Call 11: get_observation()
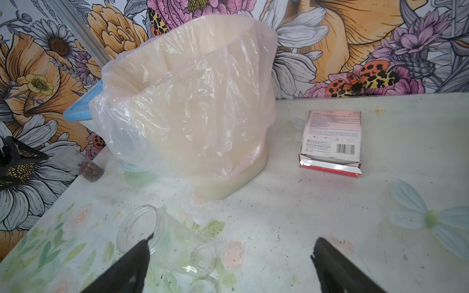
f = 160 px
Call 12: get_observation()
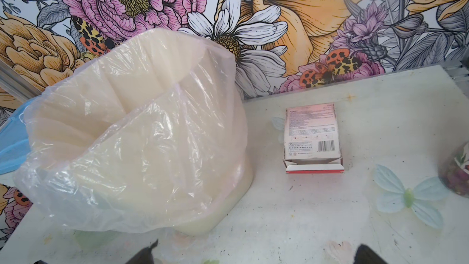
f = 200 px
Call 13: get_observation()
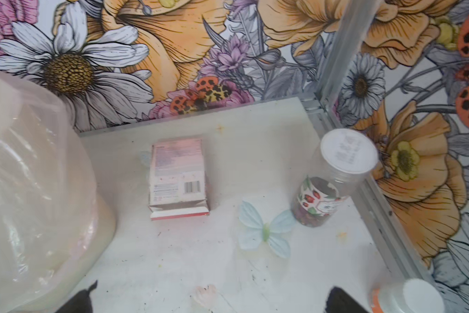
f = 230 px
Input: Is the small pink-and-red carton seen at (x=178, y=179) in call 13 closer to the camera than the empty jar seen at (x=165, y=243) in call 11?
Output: No
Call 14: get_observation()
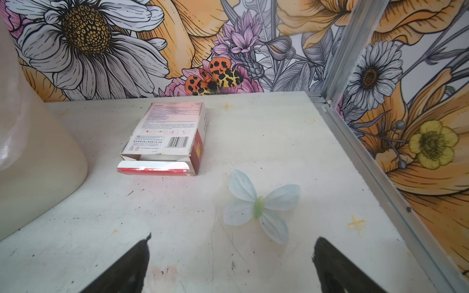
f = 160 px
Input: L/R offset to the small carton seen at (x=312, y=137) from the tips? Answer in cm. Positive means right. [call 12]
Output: 11.2
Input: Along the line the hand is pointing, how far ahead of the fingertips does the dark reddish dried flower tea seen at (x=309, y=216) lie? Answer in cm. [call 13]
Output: 24.0
